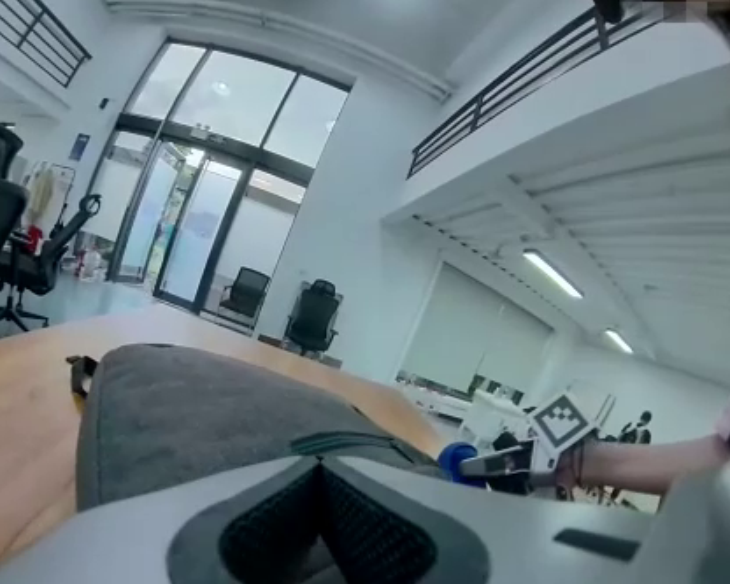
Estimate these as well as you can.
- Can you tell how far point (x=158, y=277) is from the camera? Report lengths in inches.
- In this image, the depth of point (x=158, y=277) is roughly 130.4in.
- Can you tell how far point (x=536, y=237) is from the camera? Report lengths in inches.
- In this image, the depth of point (x=536, y=237) is roughly 121.2in.
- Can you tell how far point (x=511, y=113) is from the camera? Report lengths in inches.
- In this image, the depth of point (x=511, y=113) is roughly 71.3in.
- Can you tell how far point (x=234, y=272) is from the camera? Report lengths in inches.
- In this image, the depth of point (x=234, y=272) is roughly 146.2in.
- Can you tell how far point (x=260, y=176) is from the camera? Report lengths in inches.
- In this image, the depth of point (x=260, y=176) is roughly 150.0in.
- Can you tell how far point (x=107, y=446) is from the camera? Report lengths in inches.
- In this image, the depth of point (x=107, y=446) is roughly 3.7in.
